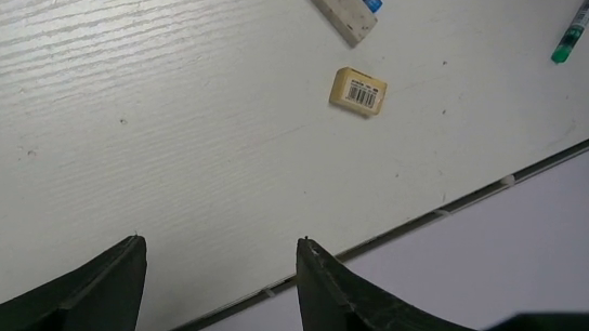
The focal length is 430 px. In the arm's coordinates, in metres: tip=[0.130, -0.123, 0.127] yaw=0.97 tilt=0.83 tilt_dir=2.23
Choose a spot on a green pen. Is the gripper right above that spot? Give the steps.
Green pen: at (571, 38)
Where the gripper would land: (166, 208)
Error right in the image ≈ 0.314 m
Error up in the image ≈ 0.123 m
Image right, in the arm's axes = (cos(yaw), sin(yaw)) = (cos(0.97), sin(0.97)) = (0.565, 0.825)
Image up, in the arm's axes = (-sin(yaw), cos(yaw)) = (-0.825, 0.565)
Move = error right · image right + error up · image up = 0.314 · (0.565, 0.825) + 0.123 · (-0.825, 0.565) = (0.076, 0.329) m
New position = tip + move = (0.130, -0.123) + (0.076, 0.329) = (0.206, 0.206) m
Length of the move = √(0.076² + 0.329²) = 0.338 m
Lined up (within 0.02 m)? 0.338 ≥ 0.02, so no
